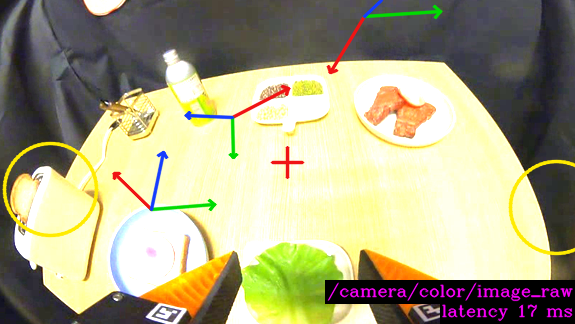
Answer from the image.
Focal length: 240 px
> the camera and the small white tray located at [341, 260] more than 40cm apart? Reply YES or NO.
NO
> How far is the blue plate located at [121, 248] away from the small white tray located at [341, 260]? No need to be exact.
About 37cm
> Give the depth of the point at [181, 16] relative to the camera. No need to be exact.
About 52cm
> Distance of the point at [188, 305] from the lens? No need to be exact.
About 8cm
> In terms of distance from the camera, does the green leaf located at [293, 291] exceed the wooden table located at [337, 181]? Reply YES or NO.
NO
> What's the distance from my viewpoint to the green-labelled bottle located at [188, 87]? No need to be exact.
About 42cm
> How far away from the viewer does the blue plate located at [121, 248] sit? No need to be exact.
About 32cm
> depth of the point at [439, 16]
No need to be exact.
About 39cm
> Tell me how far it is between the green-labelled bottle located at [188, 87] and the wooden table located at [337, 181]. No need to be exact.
About 34cm
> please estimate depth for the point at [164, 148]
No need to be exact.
About 49cm
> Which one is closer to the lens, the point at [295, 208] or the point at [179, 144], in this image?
The point at [295, 208]
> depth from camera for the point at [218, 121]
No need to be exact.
About 51cm
